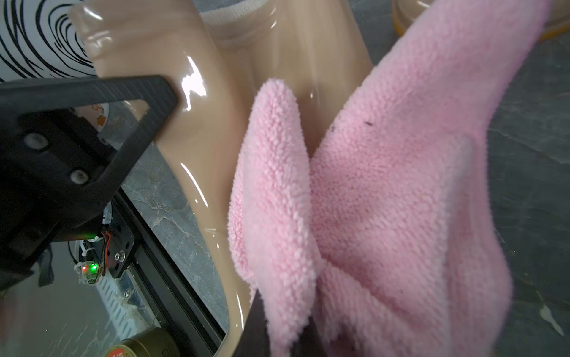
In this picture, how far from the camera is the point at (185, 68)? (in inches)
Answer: About 4.2 inches.
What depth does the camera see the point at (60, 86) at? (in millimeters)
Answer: The depth is 90 millimeters.
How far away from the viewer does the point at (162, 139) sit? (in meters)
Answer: Maybe 0.118 meters.
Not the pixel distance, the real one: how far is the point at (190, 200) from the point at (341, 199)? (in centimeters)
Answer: Just about 9.2 centimeters.
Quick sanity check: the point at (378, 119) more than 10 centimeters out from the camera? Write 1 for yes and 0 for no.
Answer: 0
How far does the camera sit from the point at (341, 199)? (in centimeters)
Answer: Approximately 8.0 centimeters.
